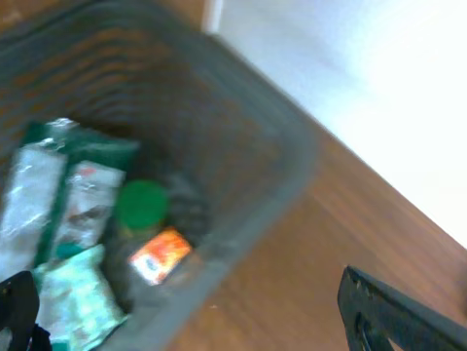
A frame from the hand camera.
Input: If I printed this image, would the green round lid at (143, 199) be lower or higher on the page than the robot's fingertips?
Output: higher
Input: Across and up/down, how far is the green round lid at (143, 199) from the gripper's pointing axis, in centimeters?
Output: left by 6.4 cm and down by 14.3 cm
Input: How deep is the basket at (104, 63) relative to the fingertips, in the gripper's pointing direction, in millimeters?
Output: approximately 357 mm
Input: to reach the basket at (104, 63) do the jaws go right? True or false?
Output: false
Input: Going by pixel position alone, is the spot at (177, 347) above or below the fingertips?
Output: below
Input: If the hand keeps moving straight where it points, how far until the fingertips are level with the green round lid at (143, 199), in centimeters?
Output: approximately 29.8 cm
